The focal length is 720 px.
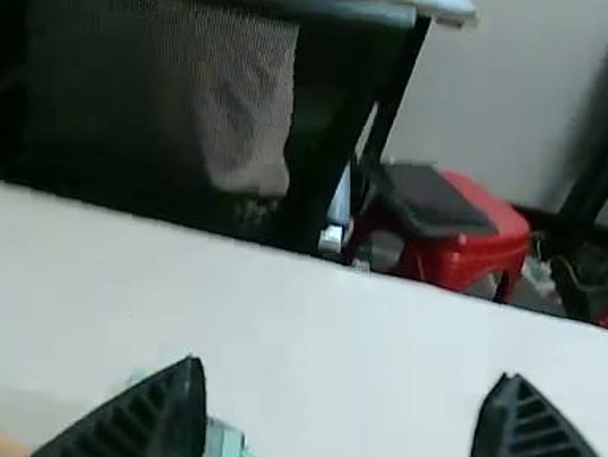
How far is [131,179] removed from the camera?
33.27 inches

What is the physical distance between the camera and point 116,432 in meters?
0.105

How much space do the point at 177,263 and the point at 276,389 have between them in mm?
146

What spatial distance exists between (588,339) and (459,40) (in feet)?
5.944

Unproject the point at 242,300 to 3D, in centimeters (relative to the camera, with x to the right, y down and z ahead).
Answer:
(-4.8, 5.6, 55.6)

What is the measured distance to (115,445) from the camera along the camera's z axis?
0.102 meters

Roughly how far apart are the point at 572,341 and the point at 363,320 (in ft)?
0.619

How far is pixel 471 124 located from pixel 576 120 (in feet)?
1.055

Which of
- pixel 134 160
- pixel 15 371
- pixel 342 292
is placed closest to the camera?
pixel 15 371

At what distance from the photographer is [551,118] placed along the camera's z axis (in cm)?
239.3

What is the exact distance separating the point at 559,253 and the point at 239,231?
1757 millimetres

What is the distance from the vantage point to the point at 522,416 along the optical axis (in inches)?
4.39

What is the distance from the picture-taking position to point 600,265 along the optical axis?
2.395m

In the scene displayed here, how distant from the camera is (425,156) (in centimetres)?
249.2

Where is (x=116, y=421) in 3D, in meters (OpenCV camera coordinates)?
(-0.029, 0.030, 0.108)

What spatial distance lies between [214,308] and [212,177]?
0.317m

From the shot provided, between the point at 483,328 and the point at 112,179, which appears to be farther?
the point at 112,179

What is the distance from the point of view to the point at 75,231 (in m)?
0.571

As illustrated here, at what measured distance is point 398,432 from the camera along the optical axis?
48.4cm

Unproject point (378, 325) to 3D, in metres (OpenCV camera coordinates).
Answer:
(0.059, 0.078, 0.575)

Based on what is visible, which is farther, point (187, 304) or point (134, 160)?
point (134, 160)

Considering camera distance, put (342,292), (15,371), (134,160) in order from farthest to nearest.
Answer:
1. (134,160)
2. (342,292)
3. (15,371)
